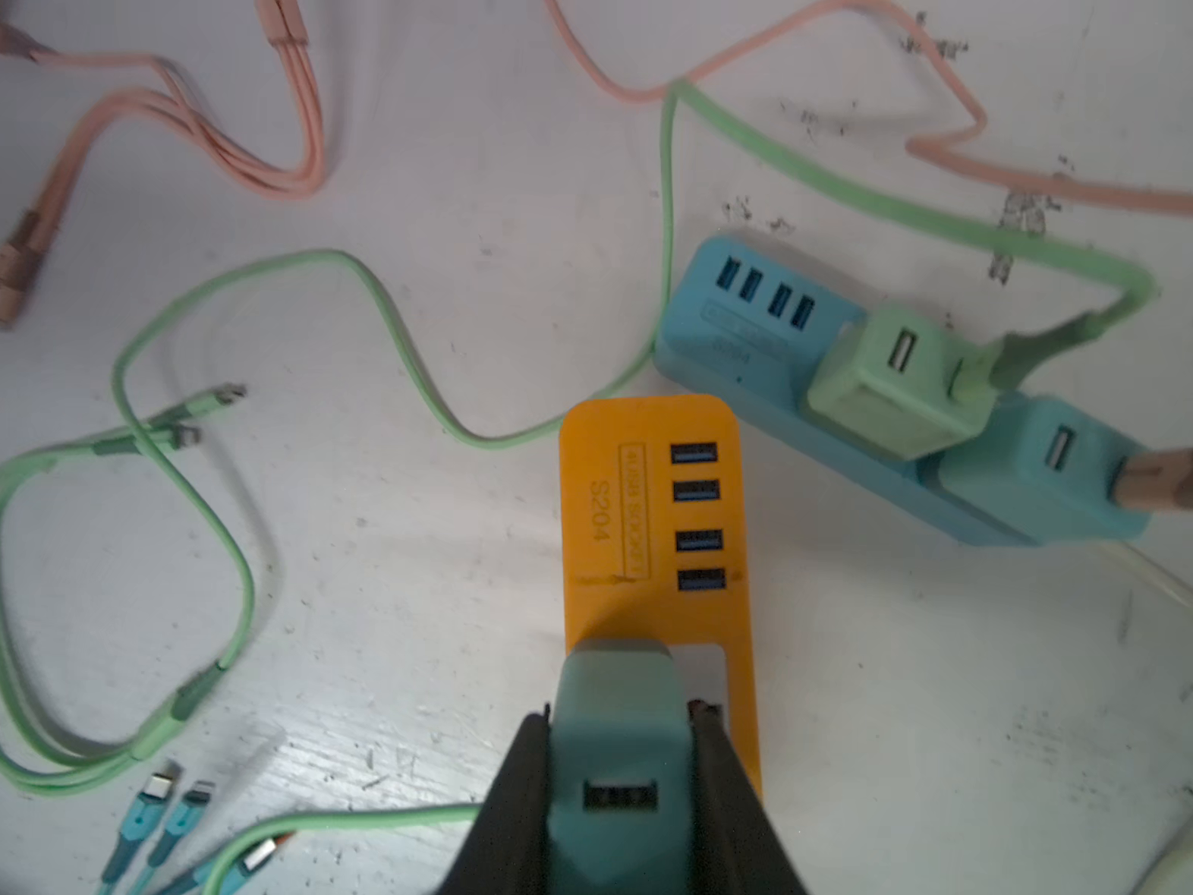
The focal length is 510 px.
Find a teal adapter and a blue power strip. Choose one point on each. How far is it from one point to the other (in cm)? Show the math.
Teal adapter: at (1036, 469), depth ≈ 13.9 cm
Blue power strip: at (753, 324), depth ≈ 19.2 cm
Gap in the image plane ≈ 8.0 cm
Depth gap = 19.2 - 13.9 = 5.3 cm
Total distance = √(gap in the image plane² + depth gap²) = √(8.0² + 5.3²) = 9.6 cm
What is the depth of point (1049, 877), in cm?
19.5
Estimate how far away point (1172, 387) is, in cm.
21.9
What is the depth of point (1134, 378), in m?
0.220
